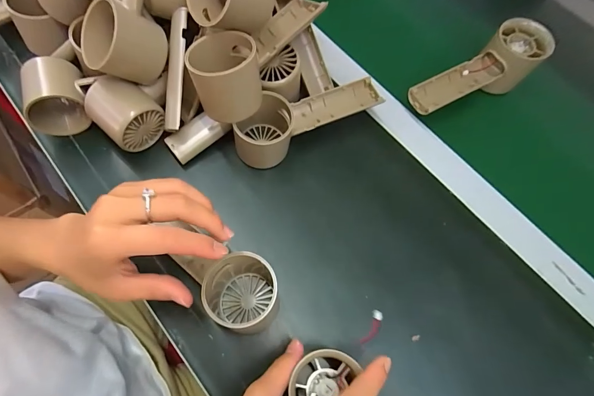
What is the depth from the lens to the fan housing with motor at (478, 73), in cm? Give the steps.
Edge pixels: (421, 115), (546, 28)
Actual span across the line of sight: about 16.6 cm
Span in the image = sqrt((546 - 421)^2 + (115 - 28)^2) = 152 px
Focal length: about 330 px
Distance = focal length * actual span / span in the image = 330 * 16.6 / 152 = 36.0 cm
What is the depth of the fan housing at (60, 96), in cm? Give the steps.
Edge pixels: (55, 57), (55, 137)
Actual span across the line of sight: about 8.2 cm
Span in the image = 137 - 57 = 80 px
Distance = focal length * actual span / span in the image = 330 * 8.2 / 80 = 33.8 cm
